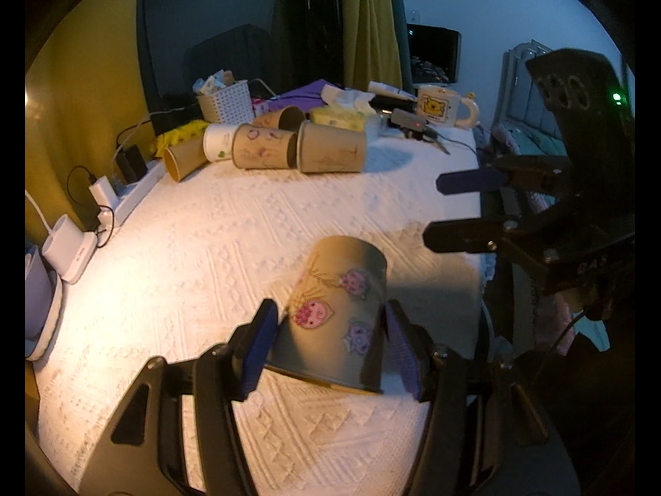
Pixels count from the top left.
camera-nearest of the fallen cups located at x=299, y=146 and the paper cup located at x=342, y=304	paper cup
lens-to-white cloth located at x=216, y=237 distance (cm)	24.3
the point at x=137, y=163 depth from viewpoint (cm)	31.2
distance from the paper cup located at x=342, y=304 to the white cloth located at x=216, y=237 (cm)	19.3
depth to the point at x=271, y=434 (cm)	11.5
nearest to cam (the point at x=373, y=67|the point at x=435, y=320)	point at x=435, y=320
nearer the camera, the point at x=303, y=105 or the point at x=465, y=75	point at x=303, y=105
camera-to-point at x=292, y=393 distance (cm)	13.7
